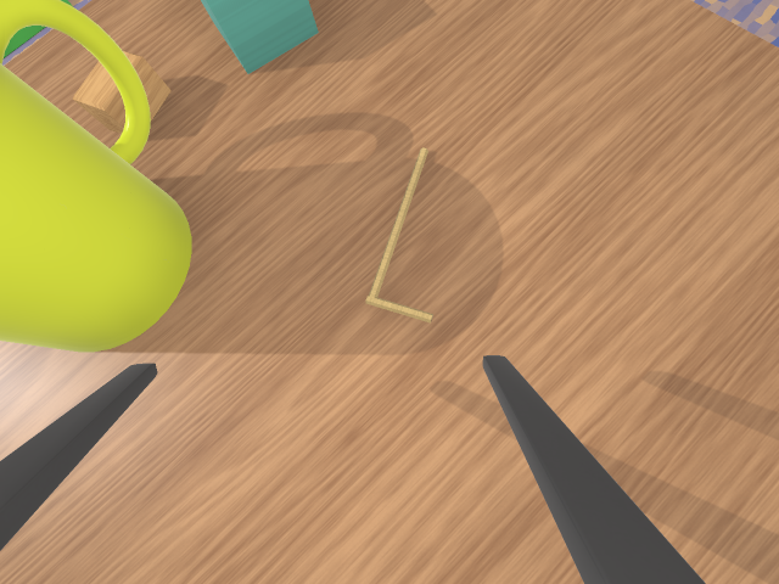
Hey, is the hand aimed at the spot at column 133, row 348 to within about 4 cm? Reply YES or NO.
NO.
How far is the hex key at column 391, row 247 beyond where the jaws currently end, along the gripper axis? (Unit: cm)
7.0 cm more.
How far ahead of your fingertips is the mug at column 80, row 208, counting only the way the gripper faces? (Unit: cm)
3.5 cm from the fingertips.
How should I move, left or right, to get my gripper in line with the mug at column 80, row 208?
Left.
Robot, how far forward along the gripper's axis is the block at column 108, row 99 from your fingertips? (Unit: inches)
4.5 in forward.
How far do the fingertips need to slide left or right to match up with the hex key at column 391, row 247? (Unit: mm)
Probably 24 mm right.
